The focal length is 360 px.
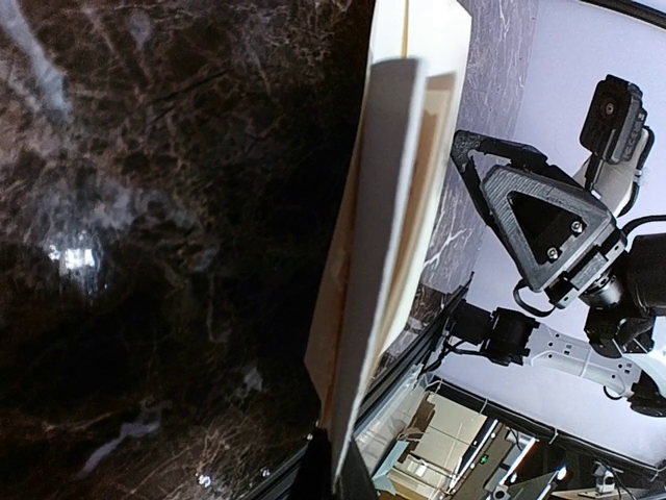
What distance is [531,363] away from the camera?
471 millimetres

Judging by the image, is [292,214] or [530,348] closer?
[292,214]

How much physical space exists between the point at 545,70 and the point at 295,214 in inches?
32.41

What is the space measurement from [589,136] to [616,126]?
2.4cm

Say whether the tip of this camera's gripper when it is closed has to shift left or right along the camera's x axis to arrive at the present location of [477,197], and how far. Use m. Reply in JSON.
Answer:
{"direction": "right", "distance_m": 0.101}

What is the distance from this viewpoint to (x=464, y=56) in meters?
0.171

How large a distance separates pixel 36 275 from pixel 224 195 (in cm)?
4.1

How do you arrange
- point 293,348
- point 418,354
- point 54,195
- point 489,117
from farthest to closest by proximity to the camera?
1. point 418,354
2. point 489,117
3. point 293,348
4. point 54,195

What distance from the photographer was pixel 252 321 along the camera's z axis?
0.323ft

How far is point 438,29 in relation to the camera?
0.130m

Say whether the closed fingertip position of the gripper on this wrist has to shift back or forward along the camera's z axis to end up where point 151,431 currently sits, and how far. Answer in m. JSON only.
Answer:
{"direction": "back", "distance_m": 0.017}

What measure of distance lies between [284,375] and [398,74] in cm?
10.8

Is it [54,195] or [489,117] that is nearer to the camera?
[54,195]

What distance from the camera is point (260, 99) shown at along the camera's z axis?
0.071 m

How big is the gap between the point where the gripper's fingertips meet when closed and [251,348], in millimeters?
36

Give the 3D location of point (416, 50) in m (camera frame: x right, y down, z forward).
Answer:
(0.036, -0.077, 0.120)

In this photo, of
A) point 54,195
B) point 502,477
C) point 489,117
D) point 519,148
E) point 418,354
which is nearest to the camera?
point 54,195

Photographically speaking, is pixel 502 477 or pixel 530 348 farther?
pixel 502 477

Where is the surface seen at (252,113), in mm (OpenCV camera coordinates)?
(-15, -29, 71)

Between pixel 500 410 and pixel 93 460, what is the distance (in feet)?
2.894

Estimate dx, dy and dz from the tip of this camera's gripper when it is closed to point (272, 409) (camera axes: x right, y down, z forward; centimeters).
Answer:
(-2.3, 0.8, 3.8)

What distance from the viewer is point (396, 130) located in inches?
3.18

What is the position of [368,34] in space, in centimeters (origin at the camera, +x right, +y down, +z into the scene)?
(1.4, -6.6, 9.4)

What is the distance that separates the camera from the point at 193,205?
0.220ft

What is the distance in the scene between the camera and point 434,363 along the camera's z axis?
0.538 meters

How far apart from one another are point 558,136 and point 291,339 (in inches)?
30.36

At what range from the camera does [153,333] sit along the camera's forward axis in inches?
2.70
